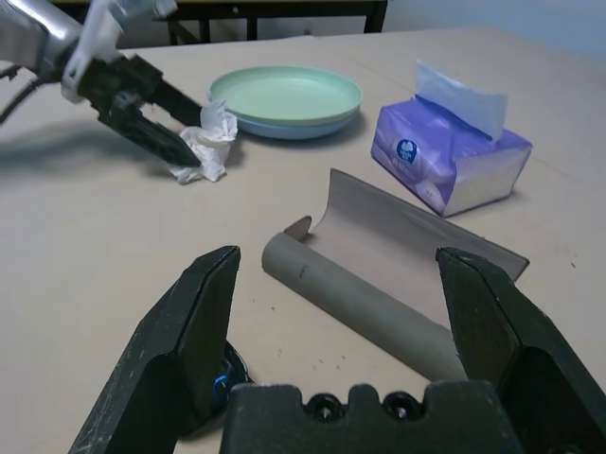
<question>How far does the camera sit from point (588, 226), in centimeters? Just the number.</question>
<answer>35.5</answer>
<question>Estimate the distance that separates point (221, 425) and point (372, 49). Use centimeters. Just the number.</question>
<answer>75.2</answer>
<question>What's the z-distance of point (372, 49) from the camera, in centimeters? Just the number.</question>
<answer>75.4</answer>
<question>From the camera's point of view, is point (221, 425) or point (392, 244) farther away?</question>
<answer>point (392, 244)</answer>
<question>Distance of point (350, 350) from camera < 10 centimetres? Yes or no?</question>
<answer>no</answer>
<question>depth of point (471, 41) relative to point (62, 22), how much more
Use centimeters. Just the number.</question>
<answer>61.4</answer>
